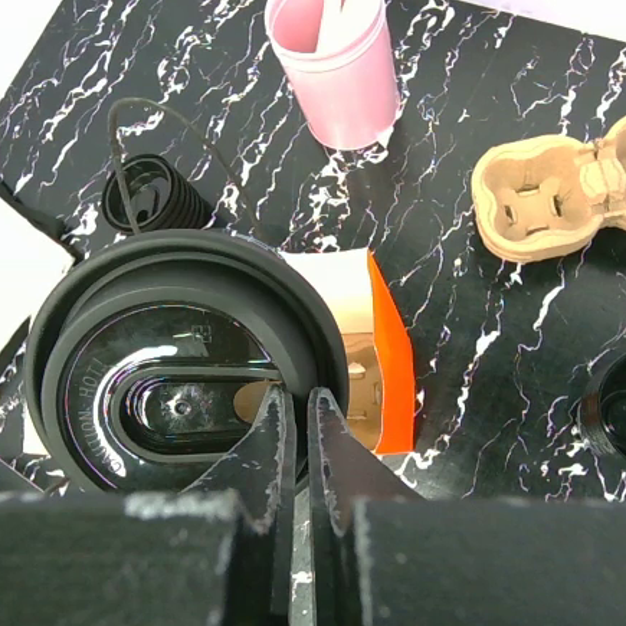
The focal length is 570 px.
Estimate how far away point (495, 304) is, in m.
0.545
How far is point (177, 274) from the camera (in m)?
0.138
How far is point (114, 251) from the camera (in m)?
0.142
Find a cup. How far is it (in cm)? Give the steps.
Location: (343, 85)
Endpoints: (283, 66), (390, 50)
Apparent size = √((390 − 283)² + (66 − 50)²) = 108 px
Physical size ≈ 10.3 cm
Distance = focal length × physical size ÷ apparent size = 570 × 10.3 ÷ 108 = 54.4 cm
